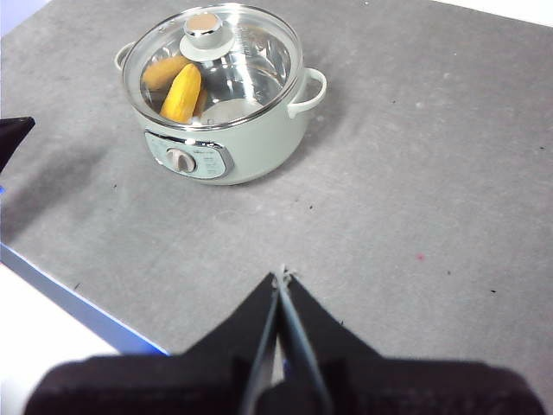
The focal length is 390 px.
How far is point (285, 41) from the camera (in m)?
0.520
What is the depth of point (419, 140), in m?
0.591
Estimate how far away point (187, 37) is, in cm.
54.0
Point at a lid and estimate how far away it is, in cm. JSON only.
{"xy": [213, 67], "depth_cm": 58.0}
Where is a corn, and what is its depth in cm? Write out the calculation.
Position in the image: (179, 104)
Opposite edges: (170, 88), (197, 97)
Apparent span = √((197 − 170)² + (97 − 88)²) = 28 px
Real span ≈ 3.9 cm
Depth = focal length × real span ÷ apparent span = 390 × 3.9 ÷ 28 = 54.3 cm
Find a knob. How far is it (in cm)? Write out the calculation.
Position in the image: (181, 160)
Opposite edges: (169, 160), (194, 160)
Apparent span = 194 − 169 = 25 px
Real span ≈ 3.3 cm
Depth = focal length × real span ÷ apparent span = 390 × 3.3 ÷ 25 = 51.5 cm
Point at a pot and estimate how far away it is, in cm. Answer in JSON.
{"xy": [243, 86], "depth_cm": 61.1}
